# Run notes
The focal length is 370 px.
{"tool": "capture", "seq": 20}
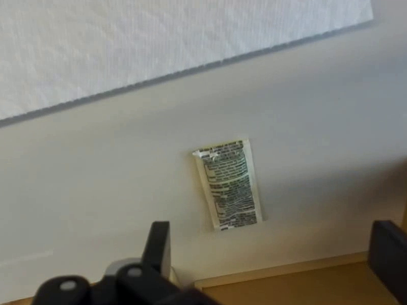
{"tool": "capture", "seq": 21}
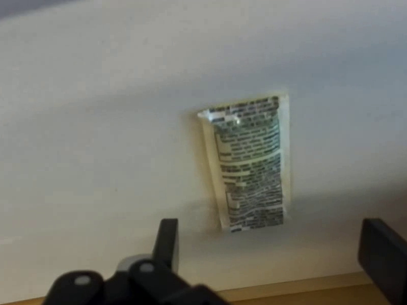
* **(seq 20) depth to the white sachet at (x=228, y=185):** 25.8cm
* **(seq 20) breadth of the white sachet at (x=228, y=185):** 3.6cm
